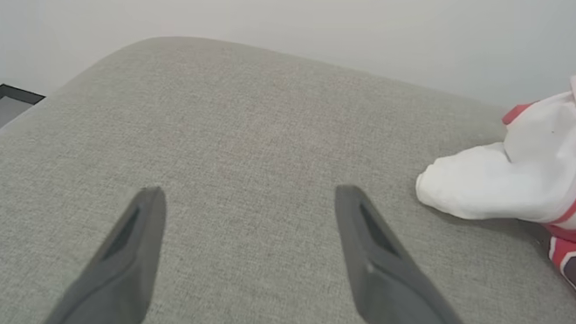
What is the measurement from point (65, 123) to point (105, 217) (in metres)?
0.12

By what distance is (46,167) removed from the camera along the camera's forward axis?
28.8 centimetres

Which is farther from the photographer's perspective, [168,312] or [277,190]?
[277,190]

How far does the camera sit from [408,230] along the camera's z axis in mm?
274

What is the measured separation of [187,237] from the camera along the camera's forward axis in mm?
250

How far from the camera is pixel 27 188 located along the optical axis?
27.0 centimetres

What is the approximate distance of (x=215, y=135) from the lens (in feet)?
1.07

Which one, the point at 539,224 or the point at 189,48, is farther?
the point at 189,48

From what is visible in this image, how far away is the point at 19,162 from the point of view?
0.951 ft

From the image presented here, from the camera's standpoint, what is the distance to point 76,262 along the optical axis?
0.23 meters

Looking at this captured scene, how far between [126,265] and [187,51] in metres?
0.39

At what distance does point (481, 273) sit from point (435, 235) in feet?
0.11

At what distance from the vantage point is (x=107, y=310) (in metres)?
0.07

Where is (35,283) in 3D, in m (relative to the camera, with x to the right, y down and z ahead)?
(-0.133, 0.064, 0.221)

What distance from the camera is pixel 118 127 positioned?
327 mm

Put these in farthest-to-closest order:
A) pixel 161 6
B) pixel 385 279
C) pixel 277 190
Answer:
pixel 161 6 → pixel 277 190 → pixel 385 279

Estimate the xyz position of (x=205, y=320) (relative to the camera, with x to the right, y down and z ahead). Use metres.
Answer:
(-0.041, 0.079, 0.218)

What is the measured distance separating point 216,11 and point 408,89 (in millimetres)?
379

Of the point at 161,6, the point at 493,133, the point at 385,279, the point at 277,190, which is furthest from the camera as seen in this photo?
the point at 161,6

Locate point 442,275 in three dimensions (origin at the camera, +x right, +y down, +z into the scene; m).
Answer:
(0.086, 0.063, 0.253)

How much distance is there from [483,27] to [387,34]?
12.7 centimetres
